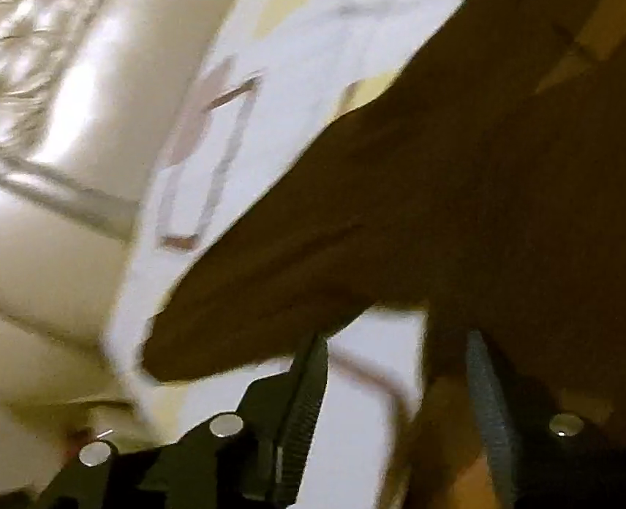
Question: What is the direct line distance between the spot at (x=76, y=153) and the spot at (x=292, y=40) (cm)?
Answer: approx. 55.1cm

Question: Along the optical axis, what's the offset from the spot at (x=420, y=506) to the spot at (x=292, y=40) (cm)?
Answer: approx. 24.3cm

Question: Distance of the spot at (x=76, y=153) from the lens (cm)?
Answer: approx. 72.7cm

Question: Along the viewing direction, how far away is the spot at (x=143, y=14) (cm)?
Answer: approx. 75.5cm

Question: I'm trying to figure out if the spot at (x=338, y=138) or the spot at (x=213, y=238) is closer to the camera. Which?
Answer: the spot at (x=338, y=138)

Question: From the camera, how far is the spot at (x=228, y=200) (cm)?
Answer: approx. 36.1cm

Question: Next, the distance between the spot at (x=228, y=200) and the spot at (x=213, y=238). Answer in cm.
Answer: approx. 3.4cm

